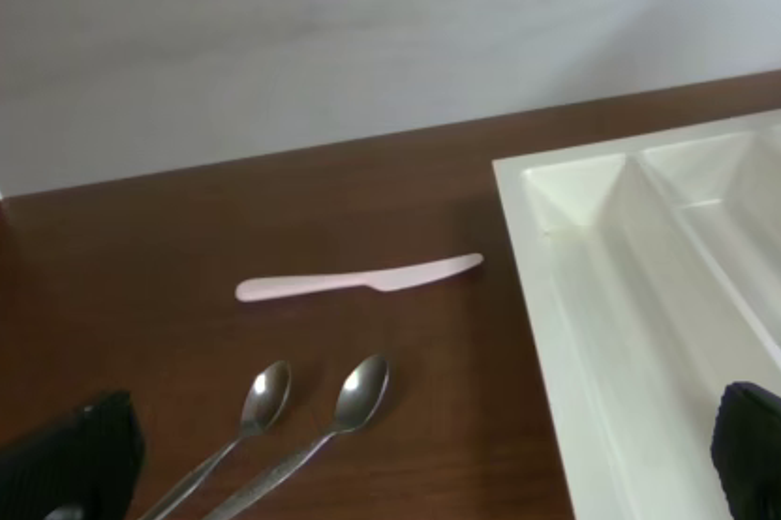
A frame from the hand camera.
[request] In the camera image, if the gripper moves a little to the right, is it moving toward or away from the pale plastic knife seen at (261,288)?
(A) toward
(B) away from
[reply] (B) away from
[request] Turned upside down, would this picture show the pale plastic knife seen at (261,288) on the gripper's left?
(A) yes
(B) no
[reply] (B) no
